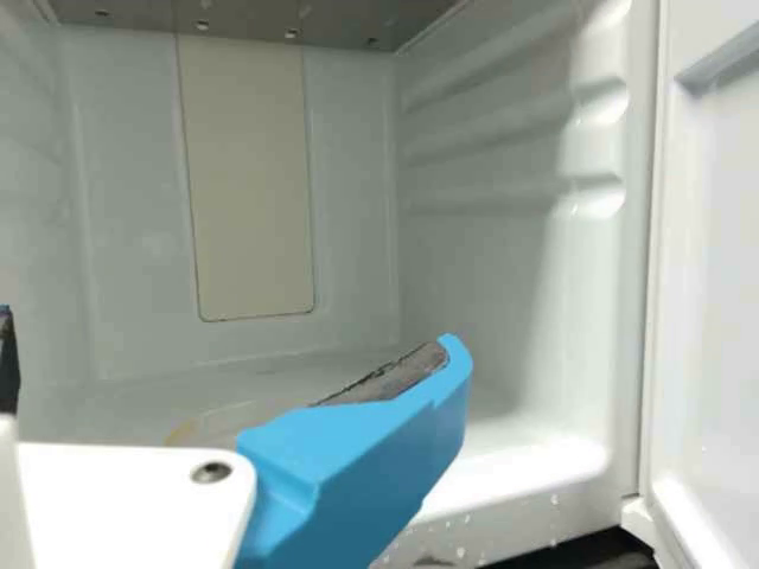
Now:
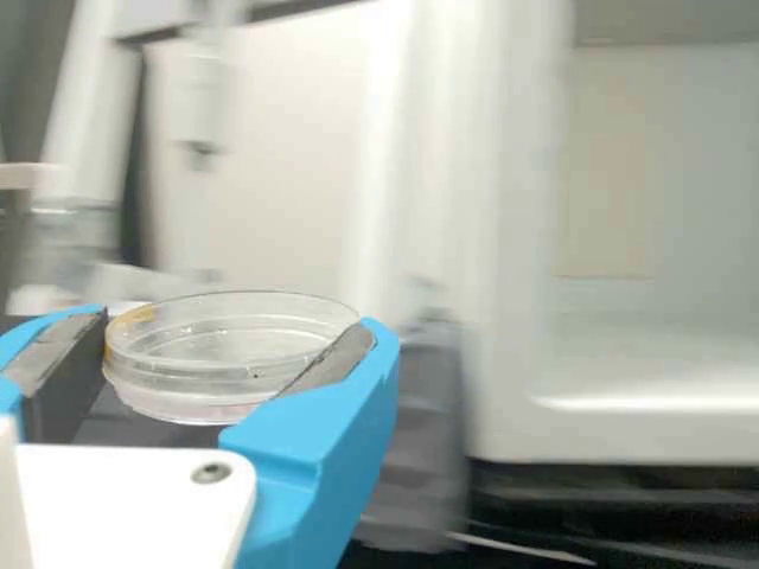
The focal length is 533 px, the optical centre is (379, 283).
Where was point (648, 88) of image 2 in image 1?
[297, 87]
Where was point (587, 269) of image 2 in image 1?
[250, 303]
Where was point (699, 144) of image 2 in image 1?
[357, 155]
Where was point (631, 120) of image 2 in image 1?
[282, 125]
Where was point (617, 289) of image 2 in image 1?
[286, 324]
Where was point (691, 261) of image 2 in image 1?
[361, 286]
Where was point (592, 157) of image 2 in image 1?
[241, 167]
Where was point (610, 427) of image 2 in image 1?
out of view
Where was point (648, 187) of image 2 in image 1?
[308, 204]
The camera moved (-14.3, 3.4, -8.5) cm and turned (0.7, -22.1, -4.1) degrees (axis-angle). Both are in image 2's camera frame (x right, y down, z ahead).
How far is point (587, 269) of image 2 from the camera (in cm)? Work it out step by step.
In image 1: (250, 303)
Lens distortion: small
With the camera's turn undone = (250, 303) rotated by (-0.7, 22.1, 4.1) degrees = (457, 307)
Parallax in x = 457 - 587 = -130 px
Pixels from centre = 457 - 379 = 78 px
Depth = (focal length · move right - pixels from centre · move ahead) / parallax = (533 · (-14.3) - 78 · (-8.5)) / (-130) = (-7621.9 - (-663)) / (-130) = -6958.9 / (-130) = 53.5 cm
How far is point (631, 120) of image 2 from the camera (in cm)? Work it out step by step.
In image 1: (282, 125)
Lens distortion: small
With the camera's turn undone = (282, 125) rotated by (-0.7, 22.1, 4.1) degrees = (502, 132)
Parallax in x = 502 - 631 = -129 px
Pixels from centre = 502 - 379 = 123 px
Depth = (focal length · move right - pixels from centre · move ahead) / parallax = (533 · (-14.3) - 123 · (-8.5)) / (-129) = (-7621.9 - (-1045.5)) / (-129) = -6576.4 / (-129) = 51.0 cm
